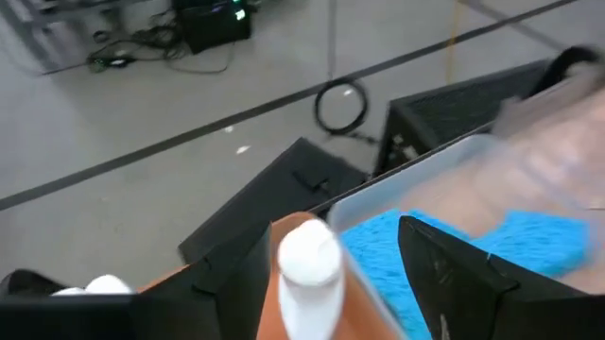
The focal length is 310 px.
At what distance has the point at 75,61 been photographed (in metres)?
2.056

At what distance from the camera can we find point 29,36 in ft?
6.190

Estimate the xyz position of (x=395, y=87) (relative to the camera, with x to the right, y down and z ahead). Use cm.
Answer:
(55.0, -52.1, 185.5)

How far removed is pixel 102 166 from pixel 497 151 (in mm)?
1689

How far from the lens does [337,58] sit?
81.19 inches

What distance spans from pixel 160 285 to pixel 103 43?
2.742m

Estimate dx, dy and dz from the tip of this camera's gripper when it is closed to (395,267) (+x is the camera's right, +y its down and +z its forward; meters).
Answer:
(0.062, 0.057, 0.135)

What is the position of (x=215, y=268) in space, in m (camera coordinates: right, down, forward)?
(-0.020, 0.021, 0.068)

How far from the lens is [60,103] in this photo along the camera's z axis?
5.935 ft

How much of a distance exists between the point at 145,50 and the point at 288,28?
3.417ft

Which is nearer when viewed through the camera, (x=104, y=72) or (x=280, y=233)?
(x=280, y=233)

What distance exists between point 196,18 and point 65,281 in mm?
1661

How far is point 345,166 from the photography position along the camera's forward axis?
84.7 cm

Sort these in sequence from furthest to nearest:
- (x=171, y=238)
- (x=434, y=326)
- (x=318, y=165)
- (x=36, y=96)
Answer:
(x=36, y=96)
(x=171, y=238)
(x=318, y=165)
(x=434, y=326)

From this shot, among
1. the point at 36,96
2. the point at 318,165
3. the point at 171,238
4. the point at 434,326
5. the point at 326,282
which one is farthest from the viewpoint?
the point at 36,96

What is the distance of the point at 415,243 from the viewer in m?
0.093

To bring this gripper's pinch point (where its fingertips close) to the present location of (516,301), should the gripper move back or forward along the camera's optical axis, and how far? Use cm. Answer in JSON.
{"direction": "back", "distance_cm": 5.5}

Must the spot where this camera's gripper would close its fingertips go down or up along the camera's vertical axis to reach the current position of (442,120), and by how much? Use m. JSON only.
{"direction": "up", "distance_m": 0.153}

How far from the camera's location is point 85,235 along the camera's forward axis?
4.160ft

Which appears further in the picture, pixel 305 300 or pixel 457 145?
pixel 457 145

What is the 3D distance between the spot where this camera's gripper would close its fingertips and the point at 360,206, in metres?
0.169

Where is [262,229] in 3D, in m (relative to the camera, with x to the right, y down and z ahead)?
(-0.013, 0.017, 0.093)

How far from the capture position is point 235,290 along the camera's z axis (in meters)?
0.068

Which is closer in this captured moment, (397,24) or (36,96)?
(36,96)

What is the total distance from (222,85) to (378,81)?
0.963 metres

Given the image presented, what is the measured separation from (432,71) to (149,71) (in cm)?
183.7

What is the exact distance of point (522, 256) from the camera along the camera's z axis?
0.243m
